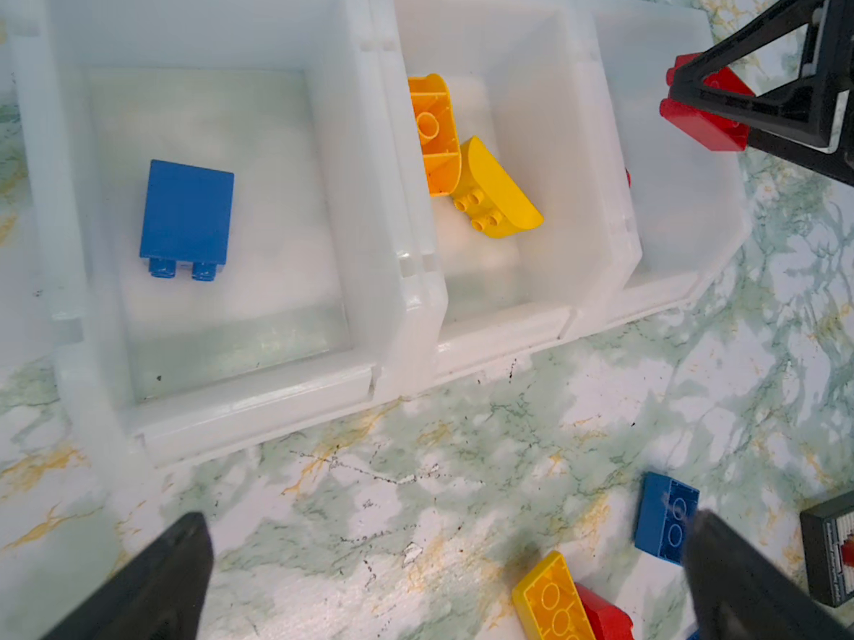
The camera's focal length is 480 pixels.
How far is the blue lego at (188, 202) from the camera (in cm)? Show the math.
Actual span ≈ 3.8 cm
Edge pixels: (182, 262), (193, 166)
Span in the image = √((193 − 182)² + (262 − 166)²) = 97 px
Distance = focal length × actual span ÷ span in the image = 480 × 3.8 ÷ 97 = 18.8 cm
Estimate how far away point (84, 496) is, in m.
0.202
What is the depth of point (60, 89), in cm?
15.3
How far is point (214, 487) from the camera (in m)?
0.224
